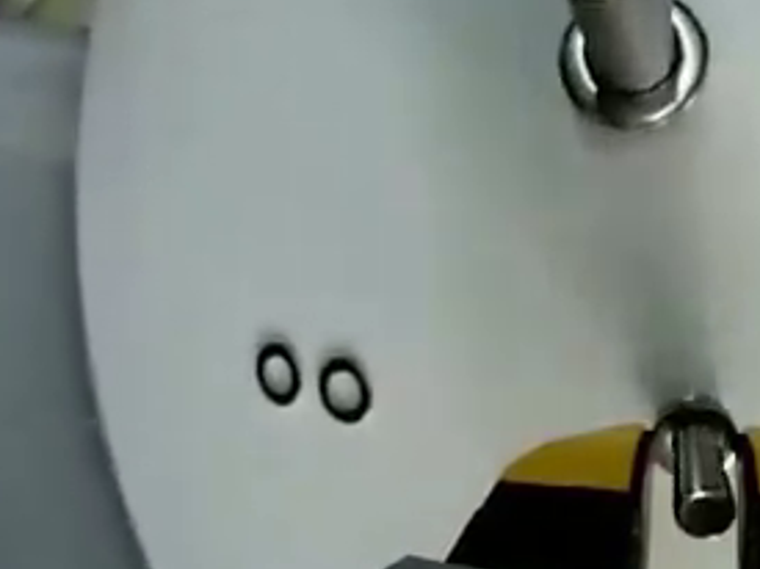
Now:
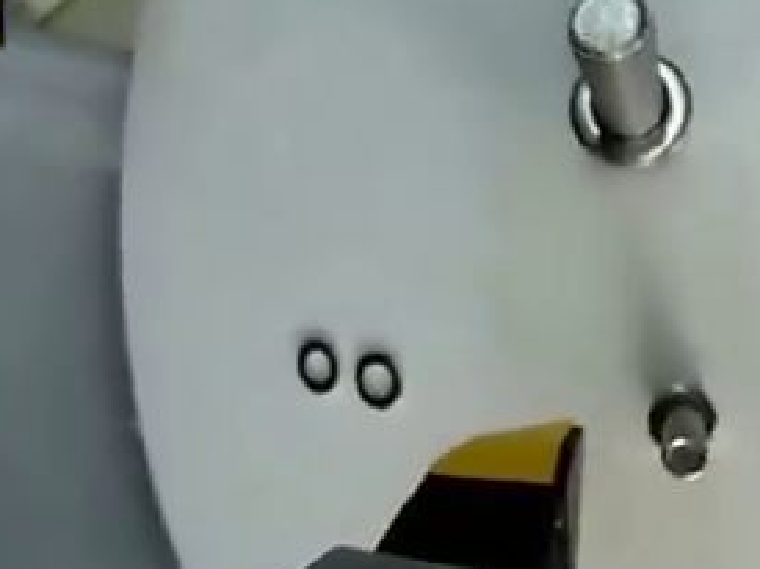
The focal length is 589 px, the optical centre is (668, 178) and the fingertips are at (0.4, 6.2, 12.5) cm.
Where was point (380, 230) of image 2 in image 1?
[343, 215]
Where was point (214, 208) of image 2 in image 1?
[168, 195]
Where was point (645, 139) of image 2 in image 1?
[653, 94]
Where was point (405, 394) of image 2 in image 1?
[375, 406]
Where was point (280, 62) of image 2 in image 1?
[238, 28]
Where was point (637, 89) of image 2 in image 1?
[645, 30]
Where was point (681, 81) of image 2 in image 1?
[696, 27]
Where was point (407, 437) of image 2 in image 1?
[383, 453]
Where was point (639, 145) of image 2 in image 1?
[646, 101]
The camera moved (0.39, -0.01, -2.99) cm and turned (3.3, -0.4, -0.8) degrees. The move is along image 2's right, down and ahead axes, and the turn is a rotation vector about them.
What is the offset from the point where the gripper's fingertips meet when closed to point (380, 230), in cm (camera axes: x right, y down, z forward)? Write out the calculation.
Same point in image 1: (343, 215)
Lens distortion: too large to triangulate
Depth ≈ 17.9 cm
Right of the camera ≈ -9.6 cm
Down from the camera ≈ 1.7 cm
Offset = (right, down, depth) - fingertips = (-9.6, 1.7, 17.9) - (0.4, 6.2, 12.5) = (-10.0, -4.5, 5.4) cm
Between the fingers? no
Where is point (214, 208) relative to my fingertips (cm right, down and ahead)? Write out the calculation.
Same point in image 1: (168, 195)
Lens distortion: too large to triangulate
Depth ≈ 18.3 cm
Right of the camera ≈ -18.1 cm
Down from the camera ≈ 1.2 cm
Offset = (right, down, depth) - fingertips = (-18.1, 1.2, 18.3) - (0.4, 6.2, 12.5) = (-18.5, -5.0, 5.8) cm
Between the fingers? no
